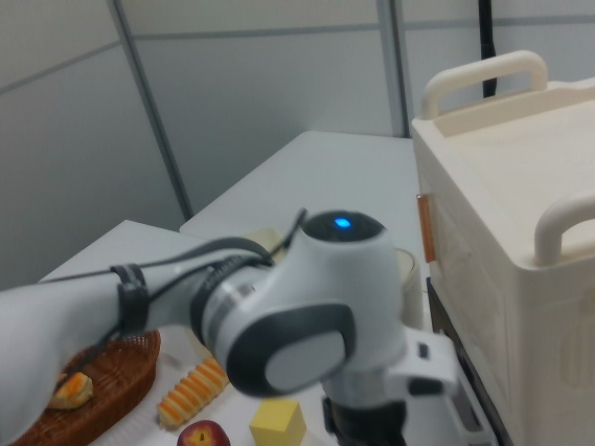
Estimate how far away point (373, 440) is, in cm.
61.3
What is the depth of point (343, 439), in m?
0.690
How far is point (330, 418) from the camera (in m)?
0.707
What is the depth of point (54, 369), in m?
0.461
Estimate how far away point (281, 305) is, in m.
0.498
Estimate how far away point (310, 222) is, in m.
0.529
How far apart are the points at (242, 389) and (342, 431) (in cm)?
16.5
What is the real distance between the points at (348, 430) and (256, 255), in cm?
19.6
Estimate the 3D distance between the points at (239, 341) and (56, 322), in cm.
13.8
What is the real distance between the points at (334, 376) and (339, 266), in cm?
12.4
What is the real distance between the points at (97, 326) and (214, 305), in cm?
10.3
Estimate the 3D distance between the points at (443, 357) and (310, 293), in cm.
16.4
